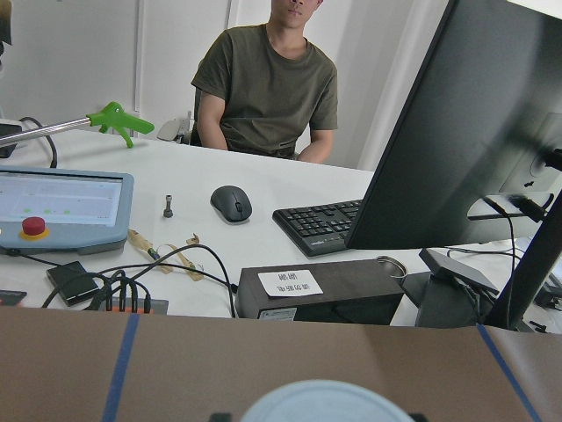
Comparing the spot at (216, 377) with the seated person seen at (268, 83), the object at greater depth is the seated person seen at (268, 83).
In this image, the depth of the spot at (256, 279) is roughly 54.8 cm.
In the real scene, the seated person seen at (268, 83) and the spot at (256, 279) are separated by 97.8 cm, point to point.
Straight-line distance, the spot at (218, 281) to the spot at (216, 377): 26.8 cm.
